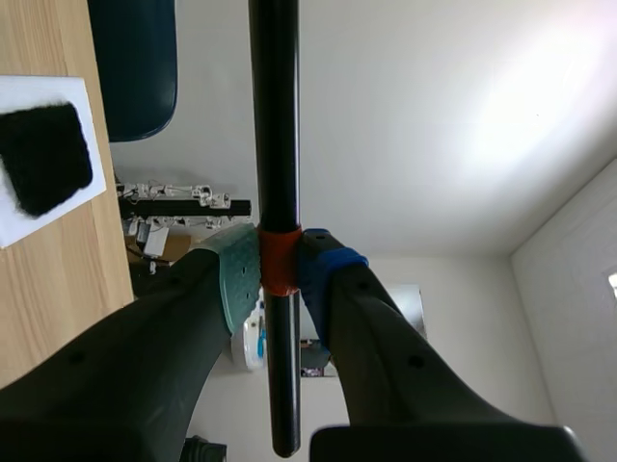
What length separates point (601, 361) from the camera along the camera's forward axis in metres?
1.93

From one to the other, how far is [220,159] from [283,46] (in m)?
1.83

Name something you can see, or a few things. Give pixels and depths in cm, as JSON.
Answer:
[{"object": "black rod", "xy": [275, 115], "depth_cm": 10.5}]

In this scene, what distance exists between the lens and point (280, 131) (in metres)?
0.11

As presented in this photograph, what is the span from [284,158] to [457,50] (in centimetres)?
152.2

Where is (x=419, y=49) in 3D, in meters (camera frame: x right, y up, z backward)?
(0.388, 0.662, -1.382)

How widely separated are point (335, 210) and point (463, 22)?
1.19 meters

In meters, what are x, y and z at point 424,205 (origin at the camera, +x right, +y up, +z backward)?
(0.643, 0.136, -2.207)

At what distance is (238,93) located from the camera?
1536 millimetres

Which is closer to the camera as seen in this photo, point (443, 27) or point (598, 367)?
point (443, 27)

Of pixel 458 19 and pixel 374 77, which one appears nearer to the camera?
pixel 458 19

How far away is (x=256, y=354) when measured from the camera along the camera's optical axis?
239.3cm

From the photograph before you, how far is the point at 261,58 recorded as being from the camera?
99mm

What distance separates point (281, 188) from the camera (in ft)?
0.37

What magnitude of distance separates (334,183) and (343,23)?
0.87 metres

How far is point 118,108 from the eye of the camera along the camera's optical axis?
0.58 m

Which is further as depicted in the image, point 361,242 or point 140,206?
point 361,242

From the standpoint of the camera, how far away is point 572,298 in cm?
213.6
